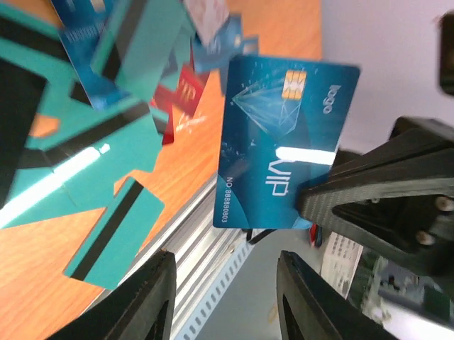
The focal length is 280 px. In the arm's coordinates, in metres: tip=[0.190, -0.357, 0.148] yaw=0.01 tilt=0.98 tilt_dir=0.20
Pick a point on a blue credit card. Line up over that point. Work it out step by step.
Blue credit card: pixel (286, 109)
Spot straight below the gripper: (41, 184)
Error right in the picture ≈ 0.045 m
Error up in the picture ≈ 0.050 m
Picture right, in the arm's axes = (cos(yaw), sin(yaw)) = (cos(0.01), sin(0.01)) = (1.000, 0.010)
Picture up, in the arm's axes = (-sin(yaw), cos(yaw)) = (-0.010, 1.000)
Move = error right × picture right + error up × picture up = 0.045 × (1.000, 0.010) + 0.050 × (-0.010, 1.000) = (0.044, 0.050) m
New position = tip + move = (0.190, -0.357) + (0.044, 0.050) = (0.234, -0.307) m
Length of the move = √(0.044² + 0.050²) = 0.067 m
Lined up before the move (within 0.02 m)? 0.067 ≥ 0.02, so no
